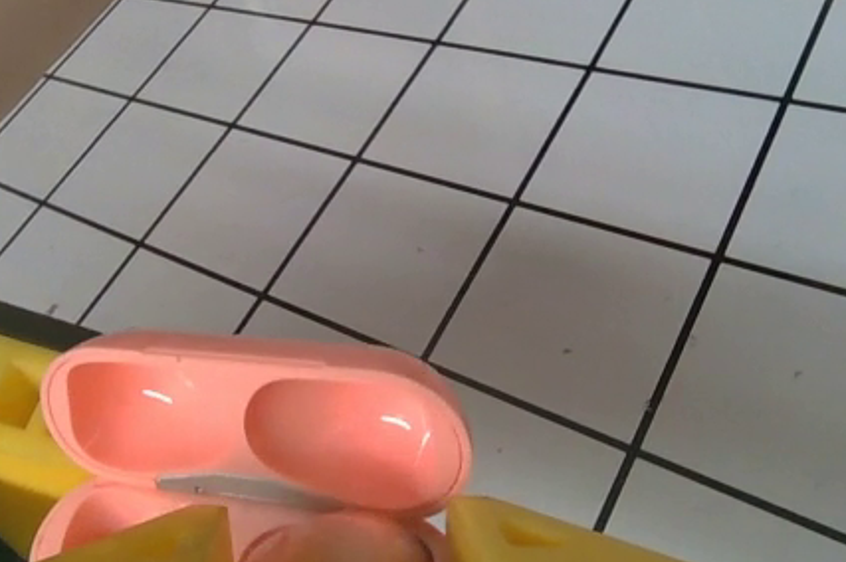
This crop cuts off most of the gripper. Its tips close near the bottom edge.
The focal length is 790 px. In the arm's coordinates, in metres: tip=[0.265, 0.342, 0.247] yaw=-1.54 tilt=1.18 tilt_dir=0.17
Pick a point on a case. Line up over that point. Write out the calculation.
Case: at (282, 434)
Where the gripper would land: (337, 545)
Offset right in the picture ≈ -0.007 m
Offset up in the picture ≈ 0.014 m
Picture right, in the arm's axes = (cos(yaw), sin(yaw)) = (cos(-1.54), sin(-1.54)) = (0.031, -1.000)
Picture up, in the arm's axes = (-sin(yaw), cos(yaw)) = (1.000, 0.031)
Move = offset right · picture right + offset up · picture up = -0.007 · (0.031, -1.000) + 0.014 · (1.000, 0.031) = (0.014, 0.007) m
New position = tip + move = (0.265, 0.342) + (0.014, 0.007) = (0.279, 0.349) m
Distance to move = √(0.014² + 0.007²) = 0.016 m
Lined up before moving (within 0.02 m)? 0.016 < 0.02, so yes
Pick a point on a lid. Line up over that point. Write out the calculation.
Lid: at (355, 426)
Where the gripper would land: (337, 545)
Offset right in the picture ≈ 0.004 m
Offset up in the picture ≈ 0.013 m
Picture right, in the arm's axes = (cos(yaw), sin(yaw)) = (cos(-1.54), sin(-1.54)) = (0.031, -1.000)
Picture up, in the arm's axes = (-sin(yaw), cos(yaw)) = (1.000, 0.031)
Move = offset right · picture right + offset up · picture up = 0.004 · (0.031, -1.000) + 0.013 · (1.000, 0.031) = (0.013, -0.004) m
New position = tip + move = (0.265, 0.342) + (0.013, -0.004) = (0.278, 0.338) m
Distance to move = √(0.013² + (-0.004)²) = 0.014 m
Lined up before moving (within 0.02 m)? 0.014 < 0.02, so yes
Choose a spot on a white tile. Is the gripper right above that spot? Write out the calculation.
White tile: at (718, 24)
Where the gripper would land: (337, 545)
Offset right in the picture ≈ 0.156 m
Offset up in the picture ≈ 0.335 m
Picture right, in the arm's axes = (cos(yaw), sin(yaw)) = (cos(-1.54), sin(-1.54)) = (0.031, -1.000)
Picture up, in the arm's axes = (-sin(yaw), cos(yaw)) = (1.000, 0.031)
Move = offset right · picture right + offset up · picture up = 0.156 · (0.031, -1.000) + 0.335 · (1.000, 0.031) = (0.340, -0.146) m
New position = tip + move = (0.265, 0.342) + (0.340, -0.146) = (0.605, 0.196) m
Distance to move = √(0.340² + (-0.146)²) = 0.370 m
Lined up (within 0.02 m)? 0.370 ≥ 0.02, so no
